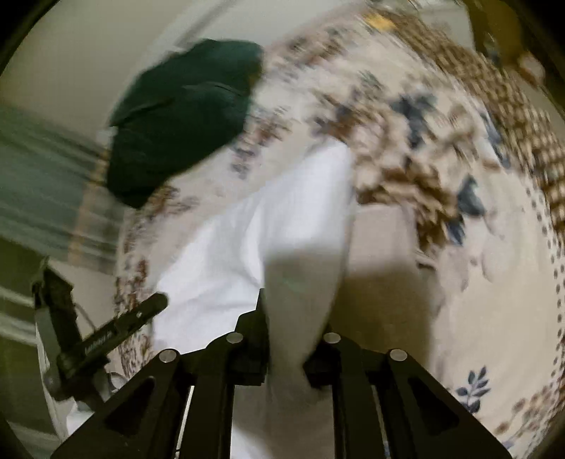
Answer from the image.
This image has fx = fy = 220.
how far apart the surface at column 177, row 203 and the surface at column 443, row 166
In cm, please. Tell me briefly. Close to 75.7 centimetres.
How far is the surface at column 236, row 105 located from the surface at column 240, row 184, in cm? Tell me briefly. Around 32.4 centimetres.
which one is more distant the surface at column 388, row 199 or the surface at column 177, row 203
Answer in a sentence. I think the surface at column 177, row 203.
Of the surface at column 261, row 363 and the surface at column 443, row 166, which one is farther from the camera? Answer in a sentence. My answer is the surface at column 443, row 166.
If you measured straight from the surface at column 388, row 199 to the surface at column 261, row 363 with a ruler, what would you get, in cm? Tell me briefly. ~29.4 centimetres
